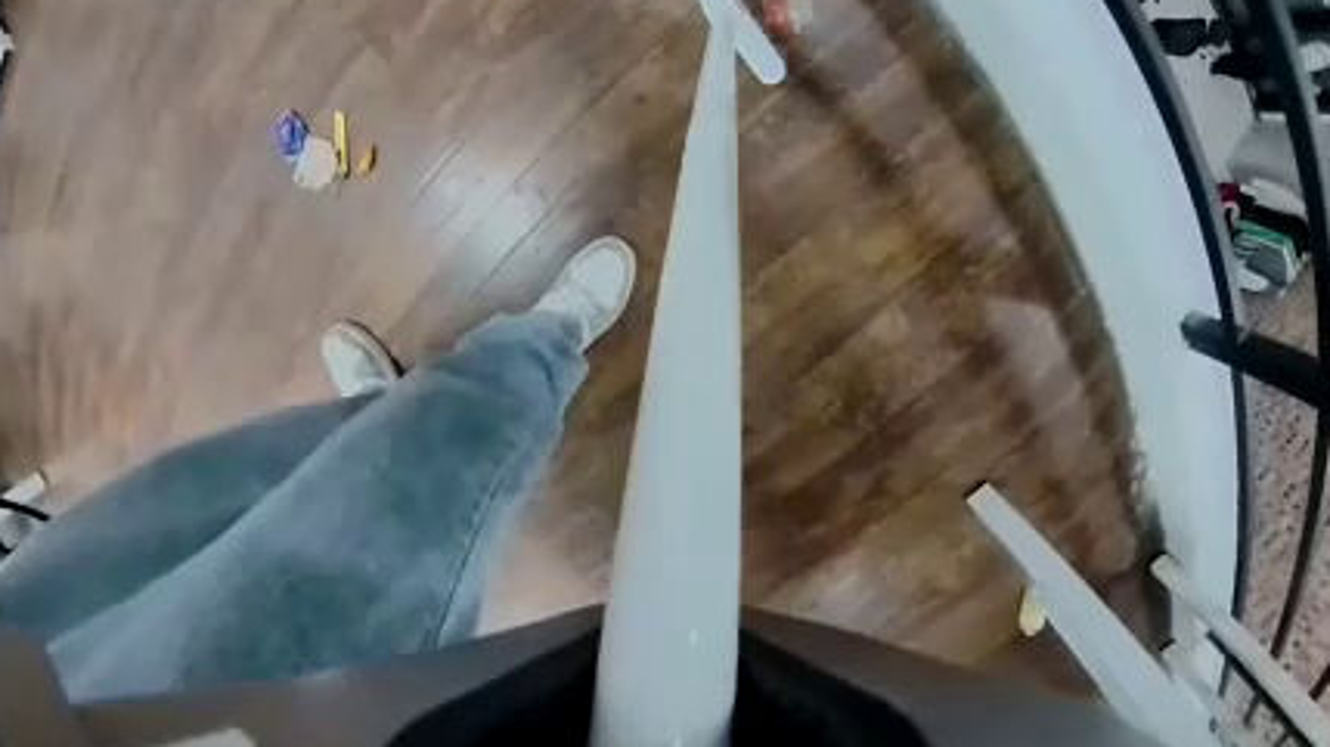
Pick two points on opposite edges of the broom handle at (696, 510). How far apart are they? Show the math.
True size ≈ 2.5 cm
Edges: (620, 505), (738, 514)
Size in the image = √((738 - 620)² + (514 - 505)²) = 118 px
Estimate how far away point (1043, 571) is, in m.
0.601
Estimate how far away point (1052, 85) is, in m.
0.489
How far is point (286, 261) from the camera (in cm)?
64.5
